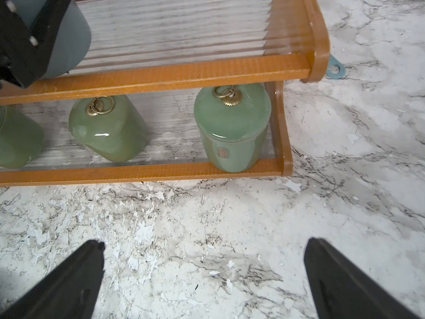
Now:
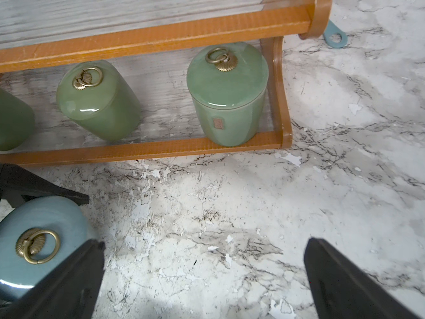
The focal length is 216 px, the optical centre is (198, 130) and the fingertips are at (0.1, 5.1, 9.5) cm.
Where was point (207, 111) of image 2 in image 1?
[212, 142]
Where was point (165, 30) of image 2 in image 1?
[177, 70]
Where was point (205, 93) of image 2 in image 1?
[211, 124]
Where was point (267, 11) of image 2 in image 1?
[270, 56]
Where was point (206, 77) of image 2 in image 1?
[212, 109]
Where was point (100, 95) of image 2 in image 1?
[111, 122]
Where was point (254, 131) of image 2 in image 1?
[256, 158]
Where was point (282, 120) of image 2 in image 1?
[283, 149]
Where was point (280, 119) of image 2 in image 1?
[281, 148]
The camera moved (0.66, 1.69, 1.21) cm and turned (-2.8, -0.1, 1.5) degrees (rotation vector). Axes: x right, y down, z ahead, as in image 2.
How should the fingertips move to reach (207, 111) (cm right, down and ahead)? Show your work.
Match in image 1: (212, 142)
Lens distortion: small, but non-square pixels can throw off triangulation
Estimated depth ≈ 20.4 cm
Right of the camera = (x - centre x) * depth / focal length = (207 - 198) * 20.4 / 216 = 0.8 cm
Down from the camera = (y - centre y) * depth / focal length = (111 - 130) * 20.4 / 216 = -1.8 cm
Offset = (right, down, depth) - fingertips = (0.8, -1.8, 20.4) - (0.1, 5.1, 9.5) = (0.7, -6.9, 10.9) cm
Between the fingers? no
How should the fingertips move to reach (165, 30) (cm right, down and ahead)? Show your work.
Match in image 1: (177, 70)
Lens distortion: small
Corrected for the turn = (177, 70) rotated by (2.8, 0.1, -1.5) degrees = (175, 59)
Shift in y = 59 - 30 = 29 px
Pixels from centre = 59 - 130 = -71 px
Depth = (focal length * move down - pixels from centre * move ahead) / shift = (216 * 1.69 - (-71) * 1.21) / 29 = (365.04 - (-85.91)) / 29 = 450.95 / 29 = 15.5 cm
Right of the camera ≈ -2.4 cm
Down from the camera ≈ -6.8 cm
Offset = (right, down, depth) - fingertips = (-2.4, -6.8, 15.5) - (0.1, 5.1, 9.5) = (-2.5, -11.9, 6.0) cm
Between the fingers? no
